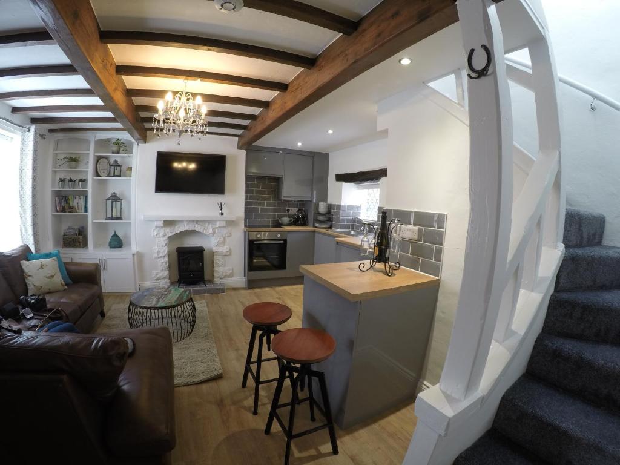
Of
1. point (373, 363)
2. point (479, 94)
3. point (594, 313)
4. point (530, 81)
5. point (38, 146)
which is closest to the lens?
point (479, 94)

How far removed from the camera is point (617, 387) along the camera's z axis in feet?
3.18

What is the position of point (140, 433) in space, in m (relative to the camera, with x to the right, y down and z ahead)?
(-0.69, 0.82, 1.11)

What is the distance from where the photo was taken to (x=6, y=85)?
247 cm

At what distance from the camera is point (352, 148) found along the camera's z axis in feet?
14.3

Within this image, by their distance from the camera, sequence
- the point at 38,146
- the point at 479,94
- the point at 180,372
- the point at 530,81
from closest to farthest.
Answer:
the point at 479,94
the point at 530,81
the point at 180,372
the point at 38,146

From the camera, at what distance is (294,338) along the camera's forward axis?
5.24ft

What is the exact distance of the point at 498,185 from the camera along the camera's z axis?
0.75m

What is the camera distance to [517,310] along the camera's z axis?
115cm

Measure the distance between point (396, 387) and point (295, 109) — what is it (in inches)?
89.2

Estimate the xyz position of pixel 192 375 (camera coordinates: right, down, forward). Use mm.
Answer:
(-965, 1174, 2242)

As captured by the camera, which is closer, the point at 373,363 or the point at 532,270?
the point at 532,270

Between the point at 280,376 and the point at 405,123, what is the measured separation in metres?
2.08

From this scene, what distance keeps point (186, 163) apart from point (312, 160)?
2087 mm

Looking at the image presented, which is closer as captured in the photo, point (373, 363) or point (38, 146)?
point (373, 363)

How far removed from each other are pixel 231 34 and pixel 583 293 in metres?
2.31

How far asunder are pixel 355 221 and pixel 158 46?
11.5ft

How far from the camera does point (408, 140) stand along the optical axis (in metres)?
2.22

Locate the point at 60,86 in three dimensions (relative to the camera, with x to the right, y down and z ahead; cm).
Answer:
(-227, -132, 247)

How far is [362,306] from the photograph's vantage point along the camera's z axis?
161 centimetres

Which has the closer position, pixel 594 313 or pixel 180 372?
pixel 594 313

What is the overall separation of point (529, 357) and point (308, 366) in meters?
1.07

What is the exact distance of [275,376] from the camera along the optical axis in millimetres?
2307
